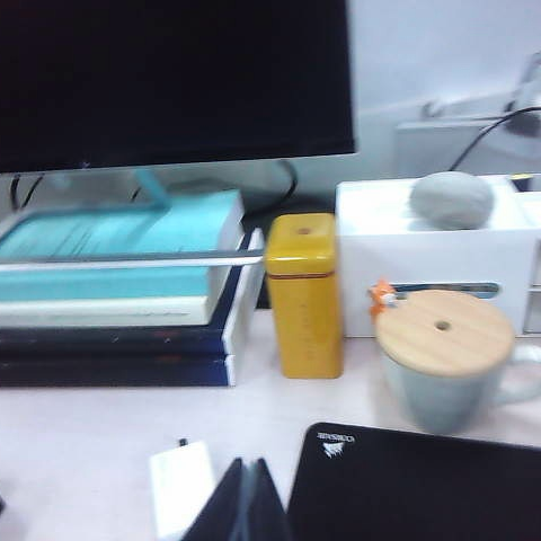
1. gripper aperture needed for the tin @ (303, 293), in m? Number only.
0.060
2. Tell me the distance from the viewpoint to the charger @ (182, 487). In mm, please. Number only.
376
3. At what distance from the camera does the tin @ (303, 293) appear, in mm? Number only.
429
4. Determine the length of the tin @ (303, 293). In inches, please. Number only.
6.0
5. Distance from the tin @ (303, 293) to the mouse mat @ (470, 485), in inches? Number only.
7.5
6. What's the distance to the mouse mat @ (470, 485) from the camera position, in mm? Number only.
377
